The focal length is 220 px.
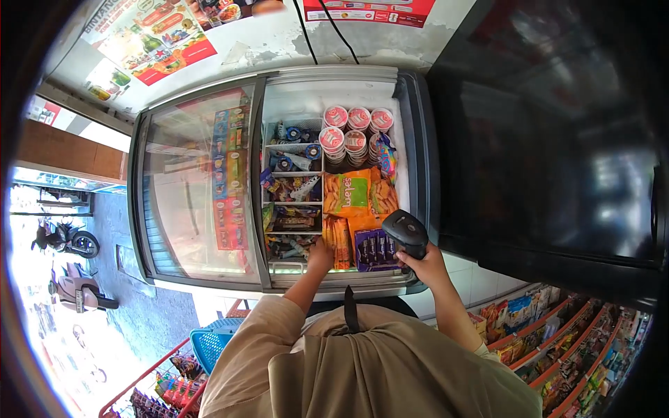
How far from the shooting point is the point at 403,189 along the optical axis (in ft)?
1.967

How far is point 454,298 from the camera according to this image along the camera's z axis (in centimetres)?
35.4

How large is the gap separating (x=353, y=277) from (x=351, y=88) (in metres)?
0.556

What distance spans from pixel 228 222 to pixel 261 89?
1.231ft

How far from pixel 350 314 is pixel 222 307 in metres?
1.330

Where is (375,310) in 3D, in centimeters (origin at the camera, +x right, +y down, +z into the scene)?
(7.1, 19.2, 39.7)

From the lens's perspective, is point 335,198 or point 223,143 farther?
point 335,198

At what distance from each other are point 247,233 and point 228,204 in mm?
90

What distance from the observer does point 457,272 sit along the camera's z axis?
139.5 centimetres

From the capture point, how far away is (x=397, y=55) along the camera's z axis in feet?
1.614

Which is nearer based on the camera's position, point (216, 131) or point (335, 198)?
point (216, 131)

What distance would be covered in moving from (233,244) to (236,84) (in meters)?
0.494

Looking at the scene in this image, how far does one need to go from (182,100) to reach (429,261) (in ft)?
3.173

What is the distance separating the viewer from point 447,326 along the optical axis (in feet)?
1.128

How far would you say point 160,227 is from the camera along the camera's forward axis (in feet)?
7.752

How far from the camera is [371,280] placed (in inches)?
23.25

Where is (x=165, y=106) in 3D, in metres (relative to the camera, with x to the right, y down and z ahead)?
(-0.735, -0.457, 0.586)

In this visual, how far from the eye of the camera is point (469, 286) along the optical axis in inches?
53.85

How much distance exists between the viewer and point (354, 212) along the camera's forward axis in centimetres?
62.9

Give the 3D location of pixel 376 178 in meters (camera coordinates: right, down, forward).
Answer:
(0.120, -0.123, 0.704)
